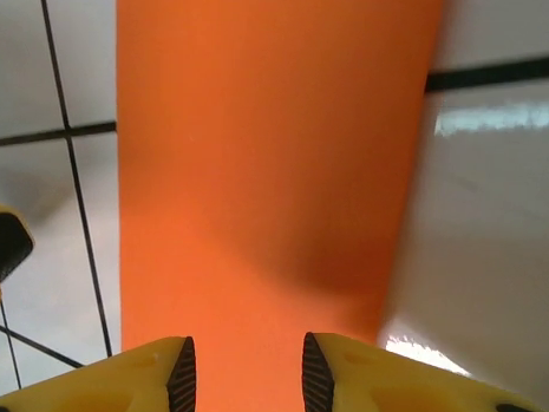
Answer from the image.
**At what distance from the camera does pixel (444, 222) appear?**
I'd estimate 9.2 cm.

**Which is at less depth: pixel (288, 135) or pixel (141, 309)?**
Going with pixel (288, 135).

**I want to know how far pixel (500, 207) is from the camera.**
The depth is 8.5 cm.

